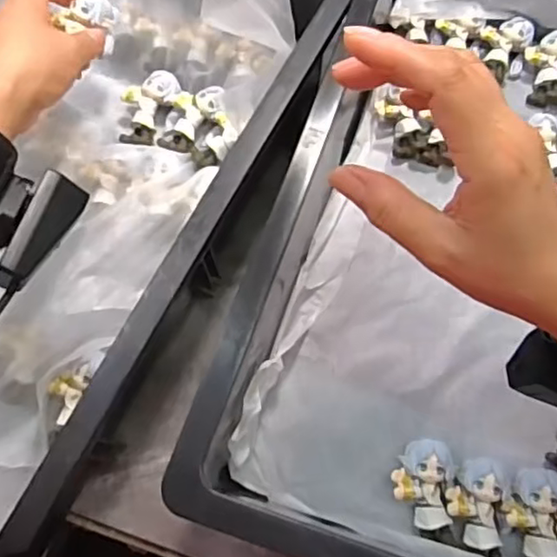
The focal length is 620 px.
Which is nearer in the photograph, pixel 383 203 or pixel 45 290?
pixel 383 203

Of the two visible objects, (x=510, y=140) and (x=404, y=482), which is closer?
(x=510, y=140)

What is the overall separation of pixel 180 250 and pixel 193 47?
206mm

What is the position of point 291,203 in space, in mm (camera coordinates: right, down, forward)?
(9, -45, 364)

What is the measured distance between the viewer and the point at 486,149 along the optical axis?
0.23 meters

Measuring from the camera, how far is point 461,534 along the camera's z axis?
36.8 centimetres

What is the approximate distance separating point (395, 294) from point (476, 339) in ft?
0.21

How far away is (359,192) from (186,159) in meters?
0.23

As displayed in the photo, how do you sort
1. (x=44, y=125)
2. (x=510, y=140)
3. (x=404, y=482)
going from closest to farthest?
(x=510, y=140)
(x=404, y=482)
(x=44, y=125)

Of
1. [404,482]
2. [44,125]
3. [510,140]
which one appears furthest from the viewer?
[44,125]

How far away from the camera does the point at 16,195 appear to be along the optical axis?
35.1cm

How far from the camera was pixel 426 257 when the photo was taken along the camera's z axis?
0.26 meters

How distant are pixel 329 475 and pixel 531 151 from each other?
243 millimetres

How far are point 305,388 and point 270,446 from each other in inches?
1.71

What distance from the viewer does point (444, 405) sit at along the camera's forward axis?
40.4 cm

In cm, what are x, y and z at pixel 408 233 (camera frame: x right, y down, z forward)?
(5.5, -1.9, 25.6)

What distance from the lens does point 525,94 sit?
0.48m

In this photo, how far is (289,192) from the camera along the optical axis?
1.191 feet

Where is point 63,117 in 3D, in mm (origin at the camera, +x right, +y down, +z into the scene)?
(-153, -117, 453)

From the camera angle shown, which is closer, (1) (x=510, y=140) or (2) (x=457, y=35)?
(1) (x=510, y=140)

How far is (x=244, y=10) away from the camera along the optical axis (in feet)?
1.32

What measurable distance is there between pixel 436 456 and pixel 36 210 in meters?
0.27

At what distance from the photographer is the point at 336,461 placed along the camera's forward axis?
39.5cm
